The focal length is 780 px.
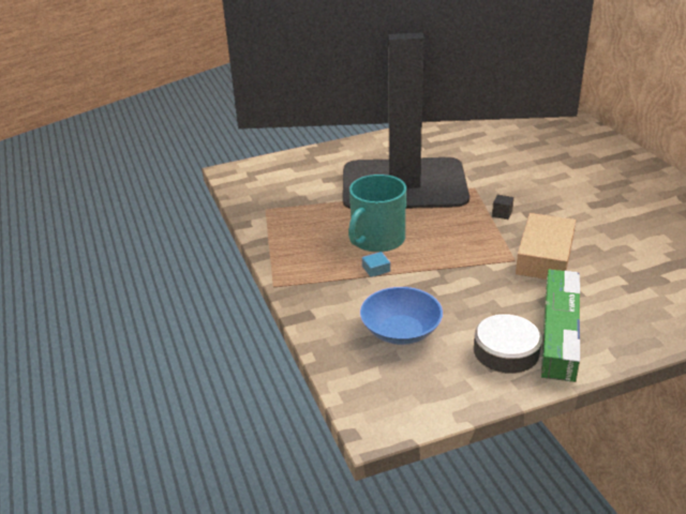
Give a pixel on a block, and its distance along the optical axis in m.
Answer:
(376, 265), 1.186 m

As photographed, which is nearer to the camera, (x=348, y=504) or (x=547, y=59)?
(x=547, y=59)

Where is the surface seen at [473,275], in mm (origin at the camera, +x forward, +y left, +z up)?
(1192, -196, -28)

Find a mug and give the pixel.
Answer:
[377, 217]

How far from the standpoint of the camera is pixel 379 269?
1.191m

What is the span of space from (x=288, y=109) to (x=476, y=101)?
0.316 m

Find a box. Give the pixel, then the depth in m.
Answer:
(562, 327), 1.031 m

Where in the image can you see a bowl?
[401, 315]

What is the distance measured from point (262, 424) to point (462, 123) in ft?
3.433

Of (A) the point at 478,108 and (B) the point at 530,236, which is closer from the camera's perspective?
(B) the point at 530,236

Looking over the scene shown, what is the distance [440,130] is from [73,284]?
1685 millimetres

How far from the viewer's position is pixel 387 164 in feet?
4.814

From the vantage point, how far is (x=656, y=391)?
1.663 m

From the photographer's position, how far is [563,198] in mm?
1365

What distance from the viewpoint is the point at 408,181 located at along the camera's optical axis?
54.46 inches

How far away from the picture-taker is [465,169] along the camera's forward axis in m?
1.463

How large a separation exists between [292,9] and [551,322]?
2.057ft

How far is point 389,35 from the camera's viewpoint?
49.31 inches

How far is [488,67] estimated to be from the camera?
129.1 cm

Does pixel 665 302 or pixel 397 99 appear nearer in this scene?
pixel 665 302

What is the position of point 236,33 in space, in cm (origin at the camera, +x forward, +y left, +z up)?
(126.1, 17.2, 36.1)
